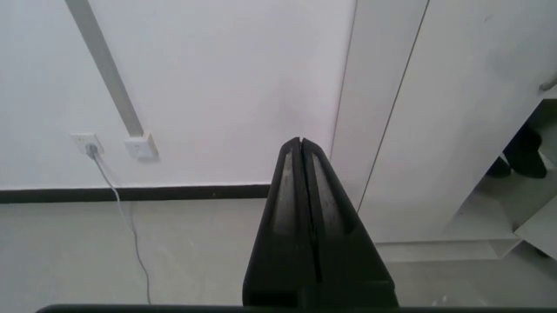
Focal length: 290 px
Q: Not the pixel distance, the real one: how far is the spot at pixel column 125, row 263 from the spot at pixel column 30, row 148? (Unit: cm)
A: approx 33.3 cm
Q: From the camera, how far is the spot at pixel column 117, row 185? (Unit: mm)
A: Its depth is about 712 mm.
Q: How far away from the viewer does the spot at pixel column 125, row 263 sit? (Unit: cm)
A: It's about 65.2 cm away.
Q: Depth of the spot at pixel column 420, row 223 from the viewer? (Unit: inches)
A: The spot at pixel column 420, row 223 sits about 20.8 in away.
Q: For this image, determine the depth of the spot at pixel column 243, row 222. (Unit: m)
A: I'd say 0.717 m.
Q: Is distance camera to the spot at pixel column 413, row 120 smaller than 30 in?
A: Yes
